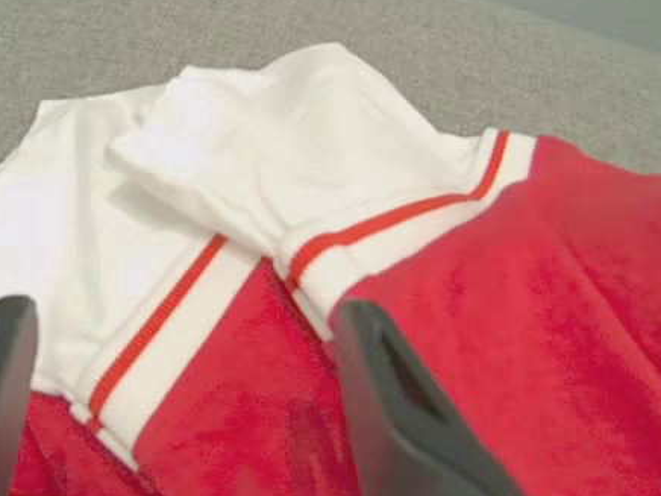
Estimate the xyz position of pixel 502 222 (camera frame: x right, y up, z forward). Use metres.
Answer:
(0.032, 0.005, 0.151)

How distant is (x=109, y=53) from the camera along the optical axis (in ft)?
0.892

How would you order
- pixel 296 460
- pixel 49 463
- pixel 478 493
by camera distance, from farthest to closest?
pixel 49 463 > pixel 296 460 > pixel 478 493

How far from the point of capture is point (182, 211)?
15.5 cm

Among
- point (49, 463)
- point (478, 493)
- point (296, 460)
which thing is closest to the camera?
point (478, 493)

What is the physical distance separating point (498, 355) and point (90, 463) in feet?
0.270

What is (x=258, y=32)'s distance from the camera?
29.1 cm

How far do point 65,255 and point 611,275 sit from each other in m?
0.111

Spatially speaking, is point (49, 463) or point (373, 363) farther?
point (49, 463)

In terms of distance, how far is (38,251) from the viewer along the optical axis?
0.165 metres

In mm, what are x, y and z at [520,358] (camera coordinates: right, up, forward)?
(31, -19, 133)

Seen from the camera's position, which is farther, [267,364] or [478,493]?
[267,364]

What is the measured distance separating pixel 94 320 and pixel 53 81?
145mm

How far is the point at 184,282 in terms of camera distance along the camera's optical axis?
0.489ft

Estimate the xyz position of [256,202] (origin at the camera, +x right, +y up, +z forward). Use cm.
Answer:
(-1.5, 1.0, 15.5)

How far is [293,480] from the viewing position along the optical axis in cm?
12.1

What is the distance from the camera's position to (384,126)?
8.01 inches

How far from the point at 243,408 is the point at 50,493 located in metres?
0.048

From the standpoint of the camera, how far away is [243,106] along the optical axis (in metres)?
0.196

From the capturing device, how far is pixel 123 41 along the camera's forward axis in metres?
0.277

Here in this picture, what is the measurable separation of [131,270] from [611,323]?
3.60 inches

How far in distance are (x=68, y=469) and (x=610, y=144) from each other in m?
0.224

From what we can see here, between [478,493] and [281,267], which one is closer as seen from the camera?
[478,493]
